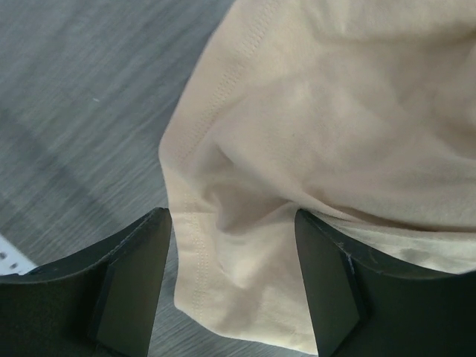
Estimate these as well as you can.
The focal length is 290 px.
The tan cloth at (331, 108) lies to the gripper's right.
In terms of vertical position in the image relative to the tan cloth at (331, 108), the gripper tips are further down.
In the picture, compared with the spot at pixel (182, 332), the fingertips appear higher.
